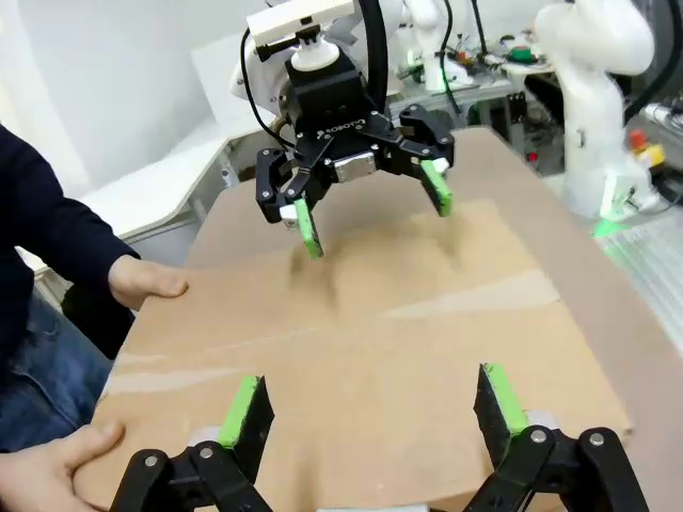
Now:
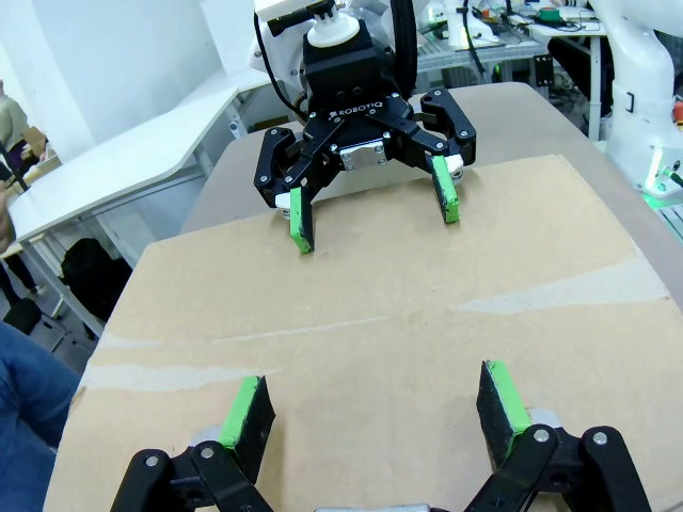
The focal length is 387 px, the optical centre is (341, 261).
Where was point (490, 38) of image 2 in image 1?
[464, 81]
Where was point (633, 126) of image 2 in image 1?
[585, 160]
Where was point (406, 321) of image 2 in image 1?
[349, 331]
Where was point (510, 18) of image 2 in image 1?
[485, 58]
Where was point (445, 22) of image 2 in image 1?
[422, 67]
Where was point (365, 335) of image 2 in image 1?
[320, 341]
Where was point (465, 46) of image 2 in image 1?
[442, 90]
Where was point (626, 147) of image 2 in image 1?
[580, 180]
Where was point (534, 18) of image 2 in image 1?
[507, 57]
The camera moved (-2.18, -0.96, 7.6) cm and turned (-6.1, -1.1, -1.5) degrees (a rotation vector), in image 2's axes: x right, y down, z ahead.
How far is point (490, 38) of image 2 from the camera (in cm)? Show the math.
Match in image 1: (464, 81)
Lens distortion: too large to triangulate
Depth ≈ 132.2 cm
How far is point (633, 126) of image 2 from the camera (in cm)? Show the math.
Match in image 1: (585, 160)
Lens distortion: too large to triangulate
Depth ≈ 46.7 cm
